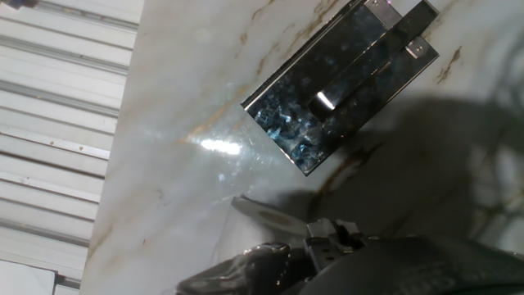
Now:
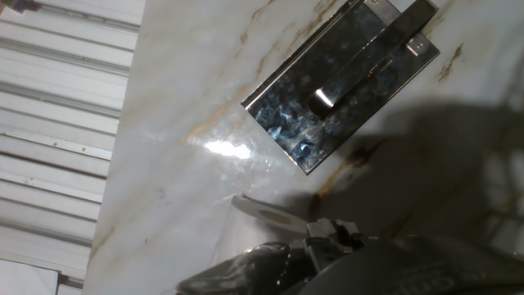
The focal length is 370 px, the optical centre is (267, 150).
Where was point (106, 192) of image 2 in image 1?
[103, 192]
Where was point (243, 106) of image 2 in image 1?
[243, 107]
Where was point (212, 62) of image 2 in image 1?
[212, 62]
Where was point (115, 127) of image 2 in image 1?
[113, 126]
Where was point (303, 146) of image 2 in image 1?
[302, 147]
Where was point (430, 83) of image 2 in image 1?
[428, 86]
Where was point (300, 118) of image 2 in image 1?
[299, 119]
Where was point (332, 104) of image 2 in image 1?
[333, 107]
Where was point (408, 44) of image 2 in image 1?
[408, 47]
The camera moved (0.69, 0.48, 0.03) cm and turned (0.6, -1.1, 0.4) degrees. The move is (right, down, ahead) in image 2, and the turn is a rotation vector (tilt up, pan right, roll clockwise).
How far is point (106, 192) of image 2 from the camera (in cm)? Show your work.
Same point in image 1: (103, 192)
Lens distortion: small
With the camera's turn undone = (103, 192) rotated by (-0.6, 1.1, -0.4) degrees = (112, 197)
Parallax in x = 112 − 106 = 6 px, too small to triangulate
Depth ≈ 39.0 cm
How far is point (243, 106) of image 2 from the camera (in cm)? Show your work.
Same point in image 1: (243, 107)
Lens distortion: small
With the camera's turn undone = (243, 107) rotated by (-0.6, 1.1, -0.4) degrees = (250, 111)
Parallax in x = 250 − 243 = 7 px, too small to triangulate
Depth ≈ 38.6 cm
